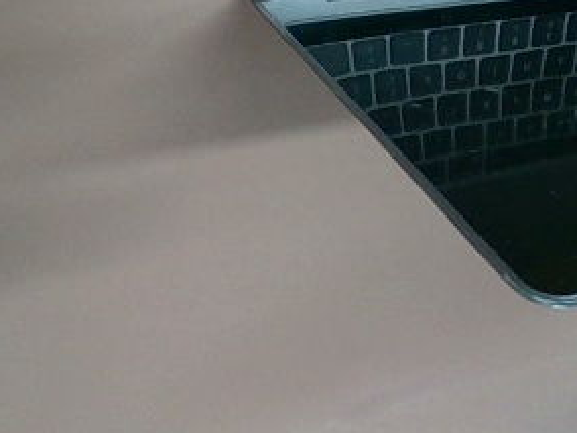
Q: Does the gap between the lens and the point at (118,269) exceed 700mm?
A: No.
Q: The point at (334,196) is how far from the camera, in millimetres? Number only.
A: 385
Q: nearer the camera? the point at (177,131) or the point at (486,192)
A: point at (486,192)
